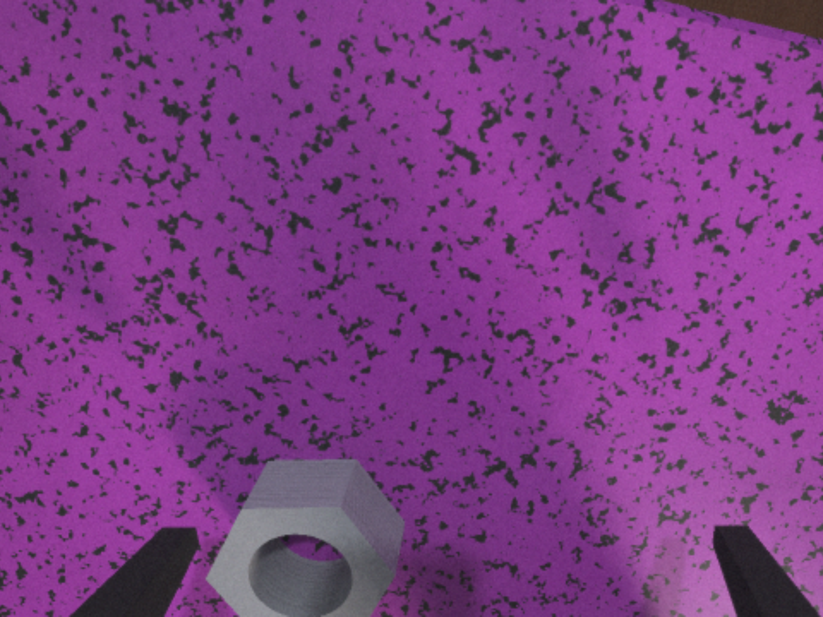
If I want the fingers aimed exactly at point (52, 449), how do I shift them without going forward, in metres? Count right and down as positive.
[-0.085, -0.004]
Okay so which is closer to the fingers, point (396, 161) or the nut at (321, 511)?
nut at (321, 511)
What is the Euclidean distance from the gripper fingertips to point (446, 2), in metres?
0.093
In the direction the gripper is pointing, how far off is point (52, 449), in metres?
0.021
